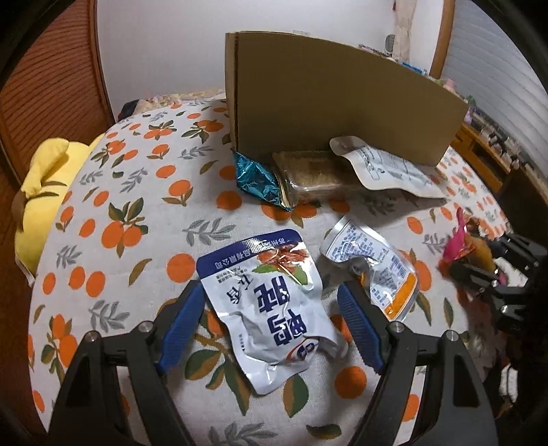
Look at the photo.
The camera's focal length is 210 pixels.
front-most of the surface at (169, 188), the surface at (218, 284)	surface at (218, 284)
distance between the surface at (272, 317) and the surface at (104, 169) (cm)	24.4
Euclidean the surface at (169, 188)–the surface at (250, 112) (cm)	9.5
